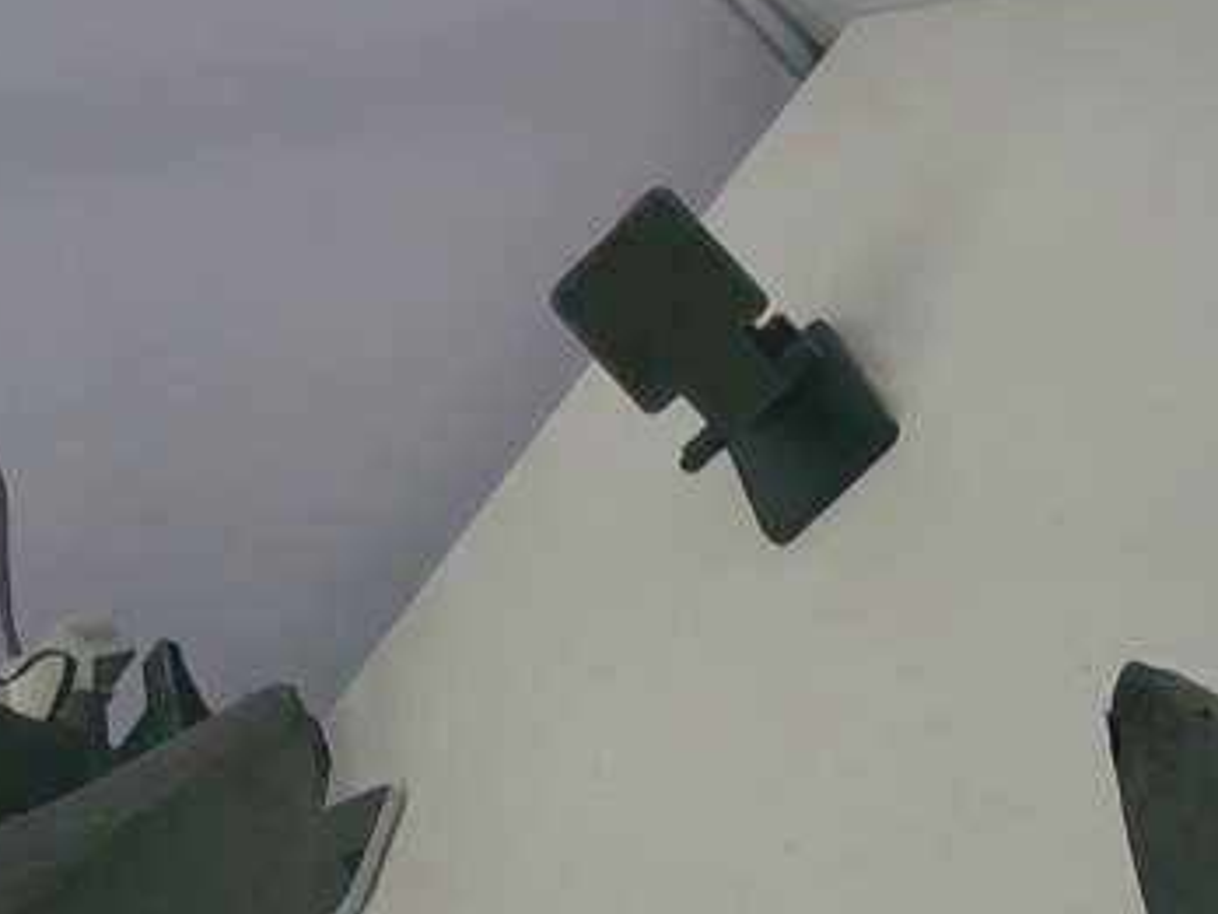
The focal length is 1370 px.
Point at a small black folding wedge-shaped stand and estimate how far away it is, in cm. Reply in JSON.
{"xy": [663, 306], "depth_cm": 54.4}
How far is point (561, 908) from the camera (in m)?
0.53
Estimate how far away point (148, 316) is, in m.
0.78
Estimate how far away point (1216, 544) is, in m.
0.40
